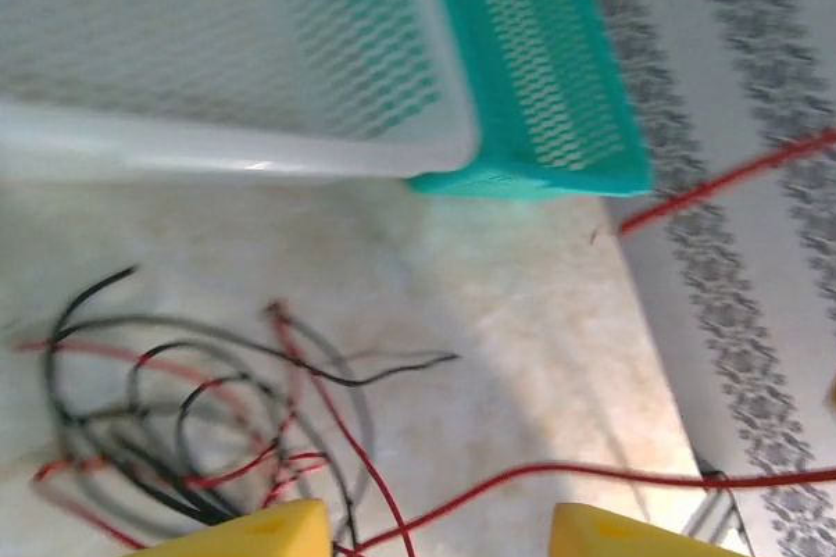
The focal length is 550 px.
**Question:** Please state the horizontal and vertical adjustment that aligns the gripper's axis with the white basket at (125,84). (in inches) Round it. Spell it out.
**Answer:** Left by six inches, up by three inches.

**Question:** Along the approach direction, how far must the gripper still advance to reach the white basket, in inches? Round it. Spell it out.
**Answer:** Nine inches.

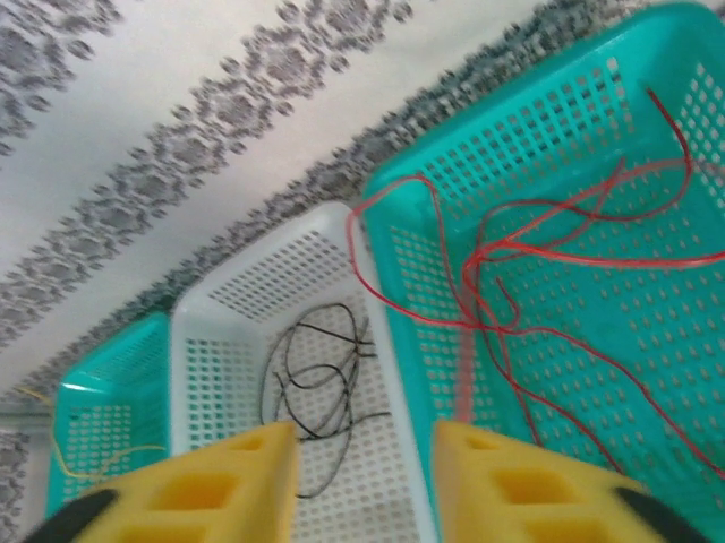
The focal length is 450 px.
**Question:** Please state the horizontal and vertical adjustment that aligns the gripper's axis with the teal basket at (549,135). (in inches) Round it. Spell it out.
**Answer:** Right by six inches, up by one inch.

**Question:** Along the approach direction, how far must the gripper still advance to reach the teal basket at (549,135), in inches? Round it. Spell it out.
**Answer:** Twelve inches.

